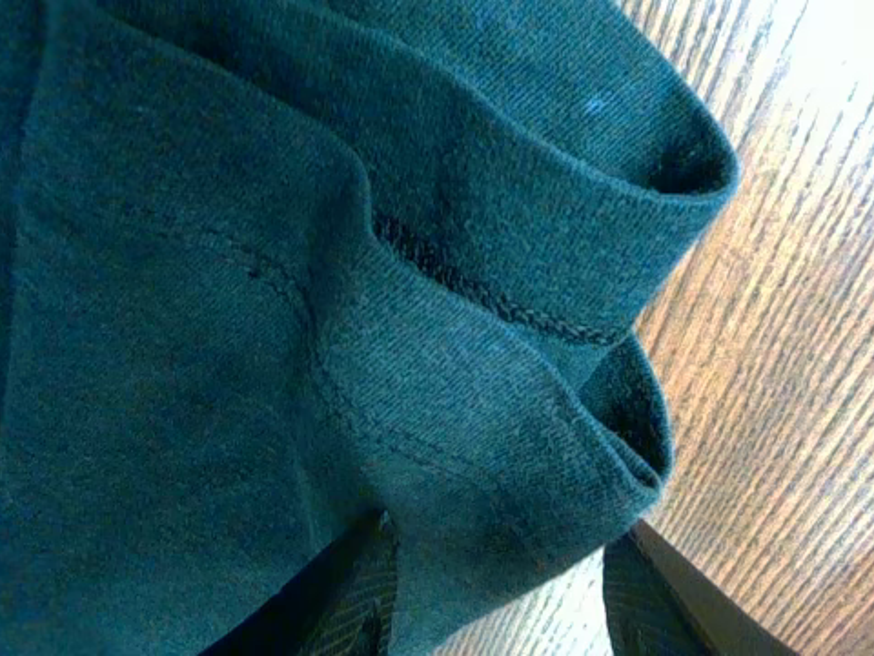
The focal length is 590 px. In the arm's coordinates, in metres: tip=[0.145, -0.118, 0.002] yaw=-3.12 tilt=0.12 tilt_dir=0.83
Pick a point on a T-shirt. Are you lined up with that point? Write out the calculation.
T-shirt: pixel (315, 219)
Spot straight below the gripper: (497, 542)
Offset right in the image ~ -0.024 m
Offset up in the image ~ 0.052 m
Image right, in the arm's axes = (cos(yaw), sin(yaw)) = (cos(-3.12), sin(-3.12)) = (-1.000, -0.022)
Image up, in the arm's axes = (-sin(yaw), cos(yaw)) = (0.022, -1.000)
Move = offset right * image right + offset up * image up = -0.024 * (-1.000, -0.022) + 0.052 * (0.022, -1.000) = (0.025, -0.051) m
New position = tip + move = (0.145, -0.118) + (0.025, -0.051) = (0.170, -0.169) m
Distance to move = sqrt(0.025**2 + (-0.051)**2) = 0.057 m
Lined up (within 0.02 m)? 0.057 >= 0.02, so no
